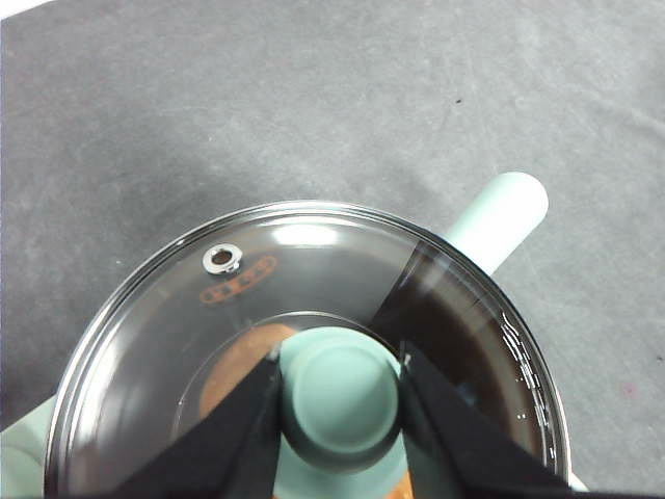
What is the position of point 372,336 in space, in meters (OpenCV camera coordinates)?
(0.012, 0.033, 0.180)

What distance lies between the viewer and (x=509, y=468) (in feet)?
0.234

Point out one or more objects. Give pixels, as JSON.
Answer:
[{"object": "glass lid", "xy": [261, 301]}]

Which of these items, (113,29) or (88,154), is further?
(113,29)

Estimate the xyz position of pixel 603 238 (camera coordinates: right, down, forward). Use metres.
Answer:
(0.206, -0.009, 0.373)

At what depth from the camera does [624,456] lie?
0.300 m

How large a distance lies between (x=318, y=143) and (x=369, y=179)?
0.165 feet

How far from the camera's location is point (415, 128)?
0.396 m

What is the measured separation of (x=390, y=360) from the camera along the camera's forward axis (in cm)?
11.5

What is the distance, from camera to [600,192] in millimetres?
392

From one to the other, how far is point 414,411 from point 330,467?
0.022 m

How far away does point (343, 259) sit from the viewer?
0.179 meters

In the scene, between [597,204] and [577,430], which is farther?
[597,204]

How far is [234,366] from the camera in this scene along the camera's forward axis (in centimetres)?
16.5

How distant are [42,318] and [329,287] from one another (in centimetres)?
21.3

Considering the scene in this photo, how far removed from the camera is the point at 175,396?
0.159m

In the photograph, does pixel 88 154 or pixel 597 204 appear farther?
pixel 597 204

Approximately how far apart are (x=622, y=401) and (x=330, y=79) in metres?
0.329
